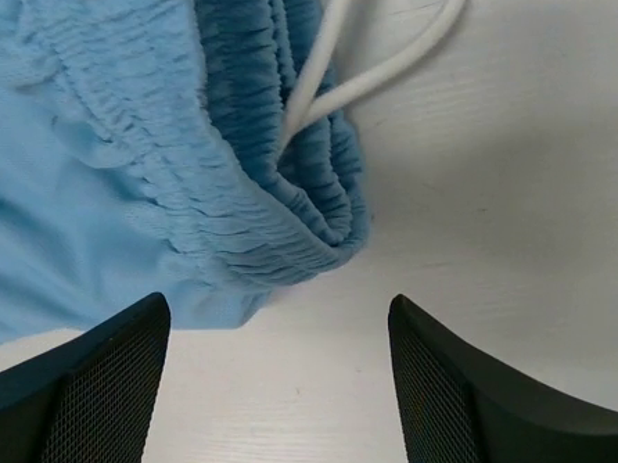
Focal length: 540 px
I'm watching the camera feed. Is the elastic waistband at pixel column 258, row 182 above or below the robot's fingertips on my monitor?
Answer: above
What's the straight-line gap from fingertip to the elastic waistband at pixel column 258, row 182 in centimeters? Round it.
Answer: 4 cm
